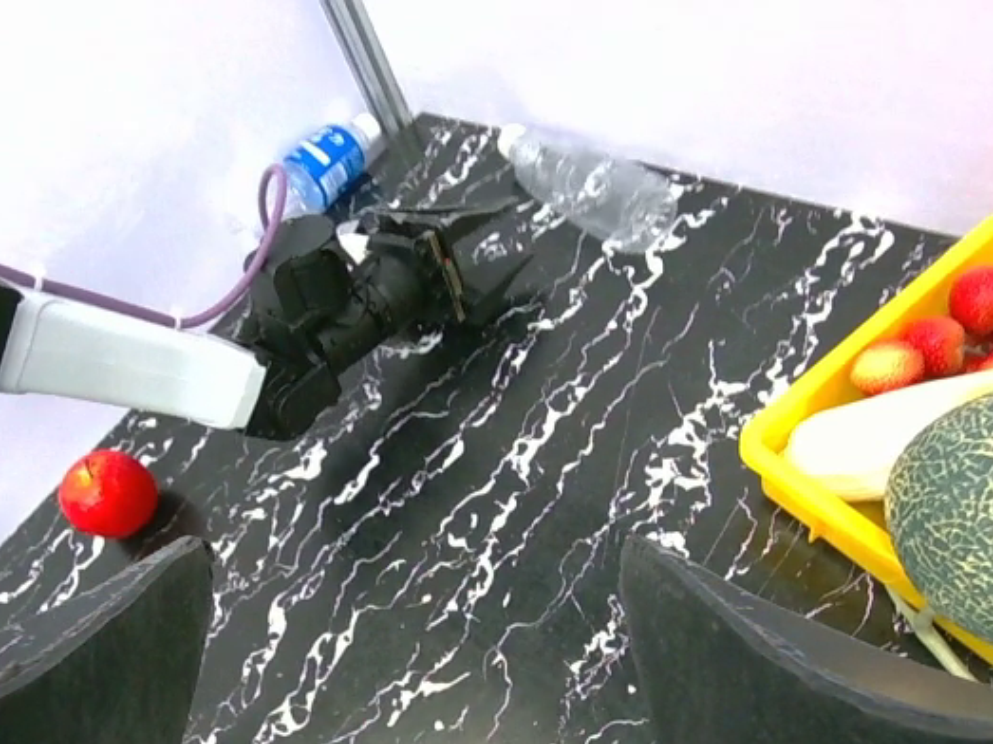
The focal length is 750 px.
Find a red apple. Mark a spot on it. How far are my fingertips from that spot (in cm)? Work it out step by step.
Where the fingertips would meet: pixel (418, 560), depth ≈ 14.9 cm
Red apple: pixel (109, 492), depth ≈ 62.6 cm
Ahead = object depth - fingertip depth = 62.6 - 14.9 = 47.7 cm
Right of the fingertips ≈ -26.7 cm
Down from the fingertips ≈ 0.5 cm
Distance = √(ahead² + right² + down²) = √(47.7² + (-26.7)² + 0.5²) = 54.7 cm
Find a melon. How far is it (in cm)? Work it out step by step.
Position in the image: (957, 483)
Edge pixels: (955, 409), (955, 623)
Size in pixels = 623 - 409 = 214 px
True size ≈ 9.2 cm
Depth = focal length × true size / size in pixels = 750 × 9.2 / 214 = 32.2 cm
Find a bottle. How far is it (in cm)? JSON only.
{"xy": [606, 194], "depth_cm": 68.5}
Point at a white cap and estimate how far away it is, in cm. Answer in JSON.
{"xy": [509, 131], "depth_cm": 73.2}
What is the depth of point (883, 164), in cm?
53.3
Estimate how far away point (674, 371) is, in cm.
56.4
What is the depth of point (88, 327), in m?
0.410
